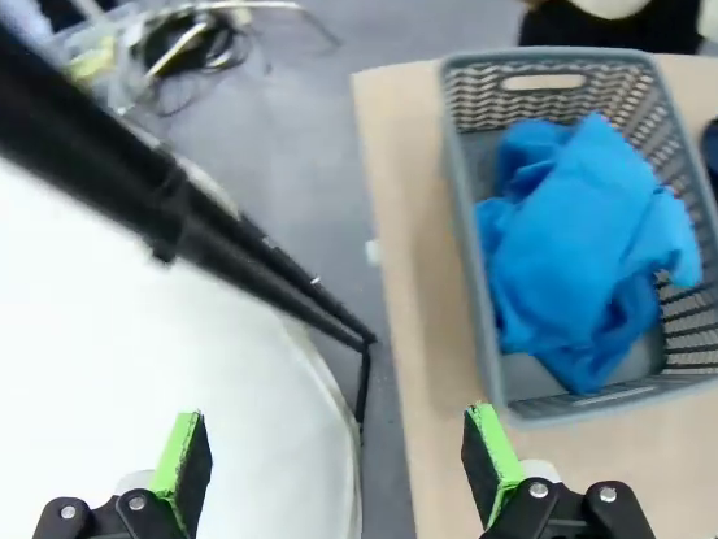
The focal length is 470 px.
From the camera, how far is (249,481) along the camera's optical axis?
646mm

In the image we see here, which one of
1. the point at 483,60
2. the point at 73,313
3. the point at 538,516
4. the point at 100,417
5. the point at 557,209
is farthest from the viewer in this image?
the point at 73,313

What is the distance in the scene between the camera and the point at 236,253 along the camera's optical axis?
31.5 cm

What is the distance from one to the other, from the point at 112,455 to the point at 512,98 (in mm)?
536

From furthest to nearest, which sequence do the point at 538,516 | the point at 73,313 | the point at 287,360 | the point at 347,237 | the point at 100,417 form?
the point at 347,237 → the point at 287,360 → the point at 73,313 → the point at 100,417 → the point at 538,516

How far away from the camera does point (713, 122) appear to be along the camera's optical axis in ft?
1.40

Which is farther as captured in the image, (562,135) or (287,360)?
(287,360)

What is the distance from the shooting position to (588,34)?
689 millimetres

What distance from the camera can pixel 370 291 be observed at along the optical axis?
53.84 inches

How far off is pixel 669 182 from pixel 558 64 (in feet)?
0.50

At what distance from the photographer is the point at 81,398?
42.1 centimetres

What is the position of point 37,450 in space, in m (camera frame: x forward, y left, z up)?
(0.325, 0.284, -0.156)

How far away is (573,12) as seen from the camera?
669 mm

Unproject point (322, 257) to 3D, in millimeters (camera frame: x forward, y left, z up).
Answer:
(1410, 109, 35)

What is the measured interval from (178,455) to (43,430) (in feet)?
1.17

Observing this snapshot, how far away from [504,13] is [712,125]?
4.449 feet

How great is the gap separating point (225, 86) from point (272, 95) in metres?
0.20

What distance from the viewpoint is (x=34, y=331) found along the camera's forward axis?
1.353 feet

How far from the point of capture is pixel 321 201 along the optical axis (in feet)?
4.76

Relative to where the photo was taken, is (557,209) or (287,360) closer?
(557,209)

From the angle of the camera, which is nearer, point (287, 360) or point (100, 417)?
point (100, 417)

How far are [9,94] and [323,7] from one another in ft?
5.84

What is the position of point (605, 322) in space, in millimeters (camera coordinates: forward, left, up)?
(404, -234, -49)
